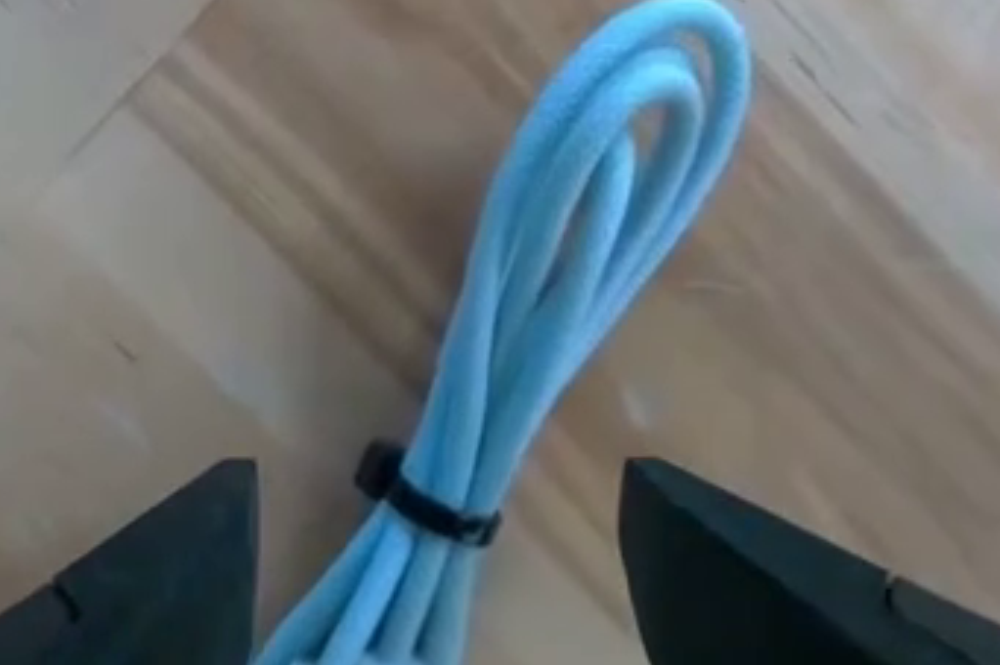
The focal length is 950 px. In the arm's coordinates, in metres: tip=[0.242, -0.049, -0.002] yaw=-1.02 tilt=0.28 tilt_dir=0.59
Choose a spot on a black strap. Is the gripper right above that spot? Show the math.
Black strap: pixel (382, 481)
Spot straight below the gripper: (456, 493)
Offset right in the picture ~ -0.008 m
Offset up in the picture ~ 0.000 m
Picture right, in the arm's axes = (cos(yaw), sin(yaw)) = (cos(-1.02), sin(-1.02)) = (0.523, -0.852)
Picture up, in the arm's axes = (-sin(yaw), cos(yaw)) = (0.852, 0.523)
Move = offset right * picture right + offset up * picture up = -0.008 * (0.523, -0.852) + 0.000 * (0.852, 0.523) = (-0.004, 0.007) m
Goal = tip + move = (0.242, -0.049) + (-0.004, 0.007) = (0.238, -0.042) m
Length of the move = sqrt((-0.004)**2 + 0.007**2) = 0.008 m
Lined up (within 0.02 m)? 0.008 < 0.02, so yes
